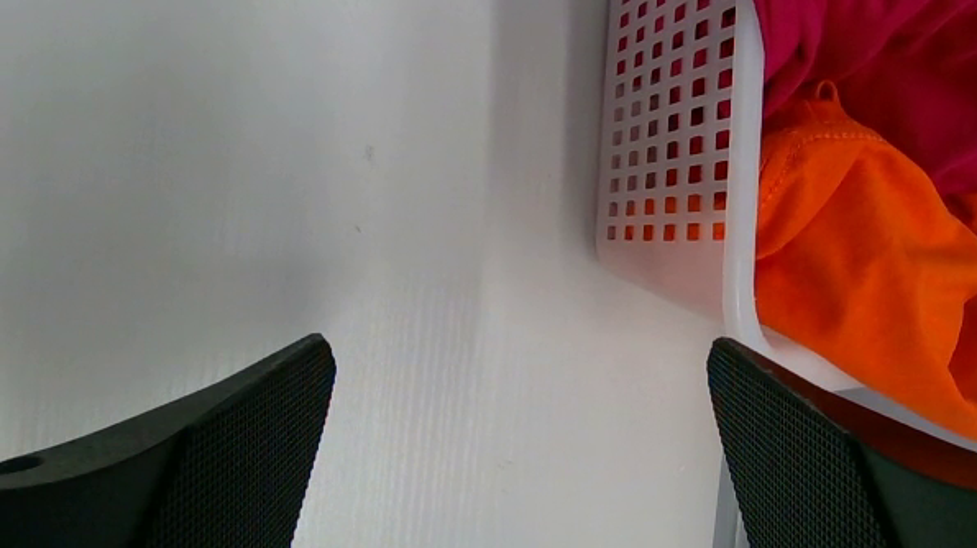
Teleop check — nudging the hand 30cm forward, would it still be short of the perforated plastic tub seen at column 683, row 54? no
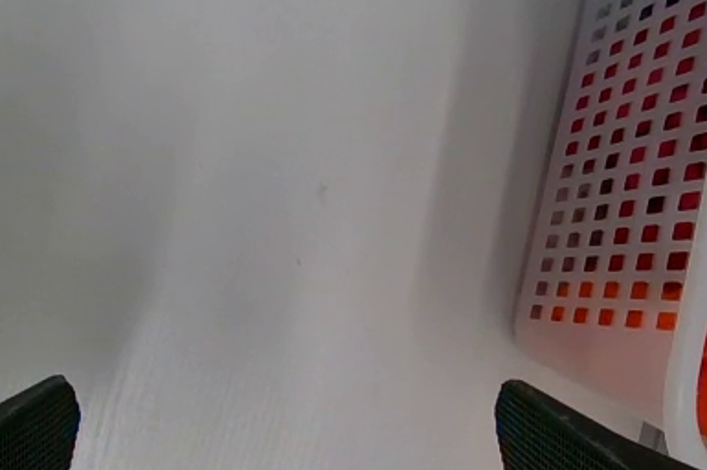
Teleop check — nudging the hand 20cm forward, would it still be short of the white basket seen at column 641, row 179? no
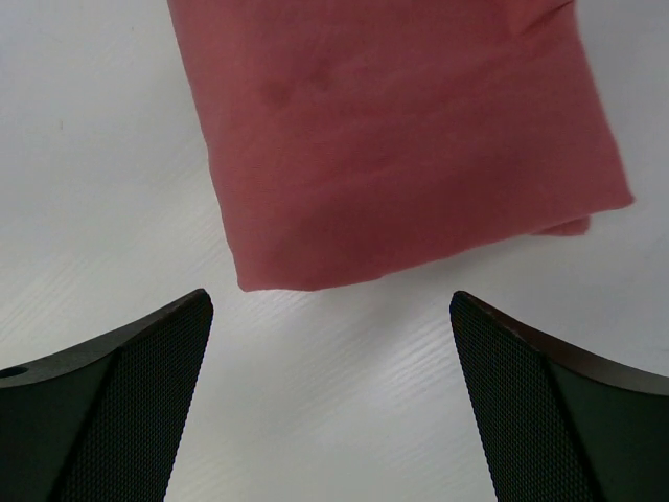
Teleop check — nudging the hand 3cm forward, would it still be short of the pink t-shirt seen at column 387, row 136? yes
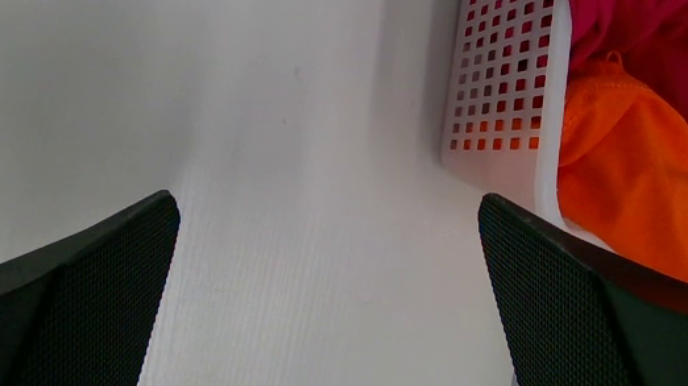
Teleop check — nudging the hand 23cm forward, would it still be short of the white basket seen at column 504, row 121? no
